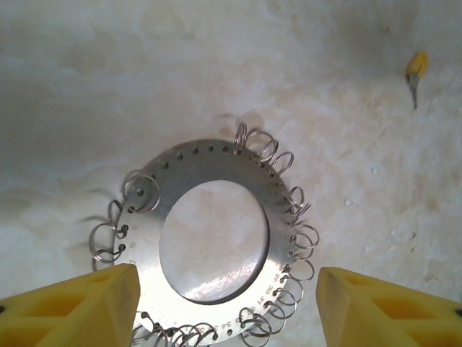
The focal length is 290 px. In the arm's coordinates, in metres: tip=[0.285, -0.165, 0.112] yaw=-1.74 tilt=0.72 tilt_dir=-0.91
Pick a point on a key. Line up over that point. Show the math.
Key: at (415, 68)
Going straight down, the gripper lands at: (149, 238)
Gap right in the image ≈ 0.297 m
Gap up in the image ≈ 0.170 m
Image right, in the arm's axes = (cos(yaw), sin(yaw)) = (cos(-1.74), sin(-1.74)) = (-0.168, -0.986)
Image up, in the arm's axes = (-sin(yaw), cos(yaw)) = (0.986, -0.168)
Move = gap right × image right + gap up × image up = 0.297 × (-0.168, -0.986) + 0.170 × (0.986, -0.168) = (0.118, -0.321) m
Target = tip + move = (0.285, -0.165) + (0.118, -0.321) = (0.403, -0.486) m
Distance to move = √(0.118² + (-0.321)²) = 0.342 m
Lined up before moving (within 0.02 m)? 0.342 ≥ 0.02, so no
